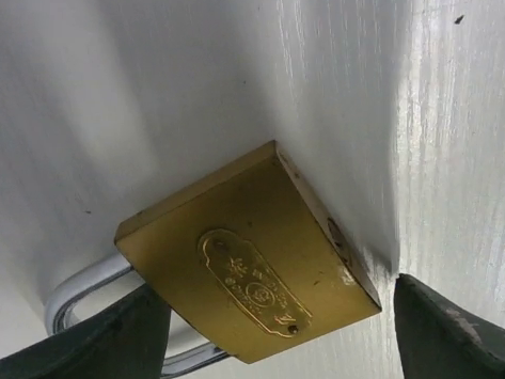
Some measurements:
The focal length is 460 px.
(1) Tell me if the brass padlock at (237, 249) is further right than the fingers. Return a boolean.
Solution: False
